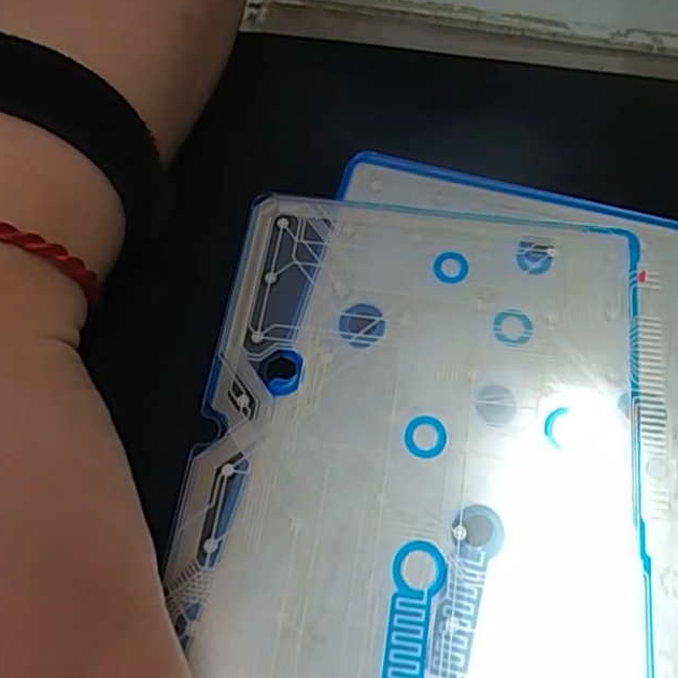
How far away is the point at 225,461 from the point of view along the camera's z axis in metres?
0.175

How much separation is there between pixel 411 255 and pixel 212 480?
77 millimetres

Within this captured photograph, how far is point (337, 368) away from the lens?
0.179 meters

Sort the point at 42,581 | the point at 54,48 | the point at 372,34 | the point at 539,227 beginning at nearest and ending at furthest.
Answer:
1. the point at 42,581
2. the point at 54,48
3. the point at 539,227
4. the point at 372,34

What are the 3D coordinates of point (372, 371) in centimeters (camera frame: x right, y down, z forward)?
(0.9, 0.8, 17.9)

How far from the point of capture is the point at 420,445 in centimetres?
17.1

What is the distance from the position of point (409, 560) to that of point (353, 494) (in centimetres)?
1.9

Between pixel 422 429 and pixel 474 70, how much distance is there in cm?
16.0

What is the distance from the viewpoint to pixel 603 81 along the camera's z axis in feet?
0.829

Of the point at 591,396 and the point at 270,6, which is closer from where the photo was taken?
the point at 591,396

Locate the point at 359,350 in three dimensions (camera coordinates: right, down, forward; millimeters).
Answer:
(6, 2, 181)

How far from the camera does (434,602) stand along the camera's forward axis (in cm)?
16.1

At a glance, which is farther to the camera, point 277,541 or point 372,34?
point 372,34

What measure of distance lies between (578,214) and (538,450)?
68 mm

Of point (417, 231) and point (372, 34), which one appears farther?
point (372, 34)

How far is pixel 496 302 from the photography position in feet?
0.595

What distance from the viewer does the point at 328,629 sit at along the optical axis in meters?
0.161

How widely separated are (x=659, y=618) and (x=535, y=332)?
70 mm

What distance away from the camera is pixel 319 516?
16.9cm

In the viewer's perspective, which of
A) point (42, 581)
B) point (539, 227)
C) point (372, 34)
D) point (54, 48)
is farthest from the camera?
point (372, 34)

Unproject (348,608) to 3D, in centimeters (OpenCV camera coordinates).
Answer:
(0.3, 5.9, 16.2)

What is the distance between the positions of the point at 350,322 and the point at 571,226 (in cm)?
6.8

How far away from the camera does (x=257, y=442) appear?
0.575 ft
